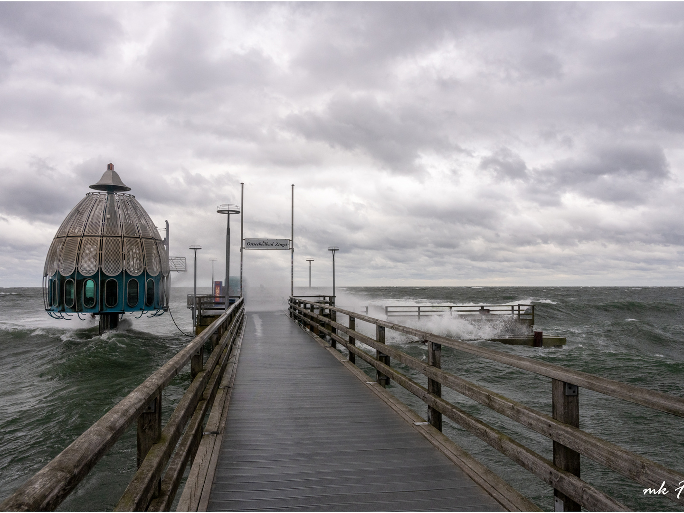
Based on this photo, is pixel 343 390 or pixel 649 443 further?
pixel 649 443

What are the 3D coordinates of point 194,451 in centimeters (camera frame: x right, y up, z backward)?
(-139, -184, -425)

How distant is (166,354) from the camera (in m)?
21.9

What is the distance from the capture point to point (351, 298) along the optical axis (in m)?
53.0

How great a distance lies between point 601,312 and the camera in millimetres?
48783

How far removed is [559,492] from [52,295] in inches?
1057

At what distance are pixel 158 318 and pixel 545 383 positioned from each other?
40.0m

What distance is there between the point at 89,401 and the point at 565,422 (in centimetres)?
1298

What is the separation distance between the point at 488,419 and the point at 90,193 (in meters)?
23.7

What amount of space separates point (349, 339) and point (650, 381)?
13032 mm

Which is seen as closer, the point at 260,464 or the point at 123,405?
the point at 123,405

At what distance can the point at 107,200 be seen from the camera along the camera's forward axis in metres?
24.8

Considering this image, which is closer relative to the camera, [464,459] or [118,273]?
[464,459]

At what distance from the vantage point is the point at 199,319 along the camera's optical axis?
19602 mm

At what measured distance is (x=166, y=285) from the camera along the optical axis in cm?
2758

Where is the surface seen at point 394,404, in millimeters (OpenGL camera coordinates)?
(697, -1991, -6109)

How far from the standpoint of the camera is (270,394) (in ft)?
22.6

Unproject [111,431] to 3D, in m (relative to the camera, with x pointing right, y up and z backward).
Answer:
(-1.07, -0.81, -2.10)

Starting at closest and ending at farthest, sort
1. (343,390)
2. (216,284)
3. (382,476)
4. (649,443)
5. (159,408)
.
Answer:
1. (159,408)
2. (382,476)
3. (343,390)
4. (649,443)
5. (216,284)

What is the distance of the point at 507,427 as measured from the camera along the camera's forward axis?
9766 millimetres

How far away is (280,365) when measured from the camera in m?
9.44

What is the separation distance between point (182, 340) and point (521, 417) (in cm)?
2650

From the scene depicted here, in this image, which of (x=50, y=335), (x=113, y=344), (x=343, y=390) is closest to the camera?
(x=343, y=390)
